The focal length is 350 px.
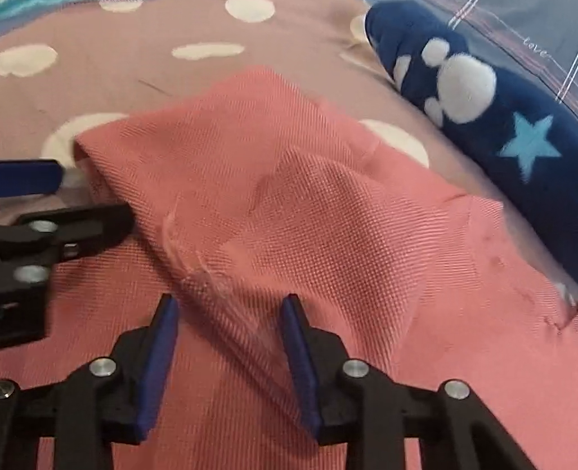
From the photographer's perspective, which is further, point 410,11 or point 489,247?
point 410,11

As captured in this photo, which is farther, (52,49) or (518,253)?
(52,49)

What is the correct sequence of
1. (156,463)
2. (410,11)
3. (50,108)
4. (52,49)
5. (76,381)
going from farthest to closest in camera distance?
(410,11) > (52,49) > (50,108) > (156,463) > (76,381)

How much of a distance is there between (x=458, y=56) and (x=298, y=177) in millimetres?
221

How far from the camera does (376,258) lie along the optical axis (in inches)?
5.23

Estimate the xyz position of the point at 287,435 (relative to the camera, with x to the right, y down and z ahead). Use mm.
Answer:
(2, 72, 109)

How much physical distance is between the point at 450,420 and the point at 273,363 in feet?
0.228

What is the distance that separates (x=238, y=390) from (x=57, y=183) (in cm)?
12.9

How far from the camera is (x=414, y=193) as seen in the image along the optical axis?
20.8cm

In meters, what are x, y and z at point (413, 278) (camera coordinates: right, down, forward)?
(0.050, 0.017, 0.131)

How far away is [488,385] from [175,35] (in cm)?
40.7

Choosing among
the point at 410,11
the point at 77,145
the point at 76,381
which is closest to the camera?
the point at 76,381

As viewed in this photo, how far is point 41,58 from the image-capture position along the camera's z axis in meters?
0.233

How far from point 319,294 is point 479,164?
0.227 metres

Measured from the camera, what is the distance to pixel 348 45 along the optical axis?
43.2cm

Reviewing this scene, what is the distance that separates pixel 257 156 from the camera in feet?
0.558

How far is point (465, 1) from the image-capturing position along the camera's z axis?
0.632 meters

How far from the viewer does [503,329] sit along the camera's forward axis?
0.171m

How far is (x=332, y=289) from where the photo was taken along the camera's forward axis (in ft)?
0.432

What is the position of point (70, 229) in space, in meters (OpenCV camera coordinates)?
(-0.072, -0.001, 0.098)

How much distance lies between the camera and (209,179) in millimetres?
156

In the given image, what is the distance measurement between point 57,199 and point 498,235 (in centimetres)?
27.8

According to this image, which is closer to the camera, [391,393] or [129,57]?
[391,393]
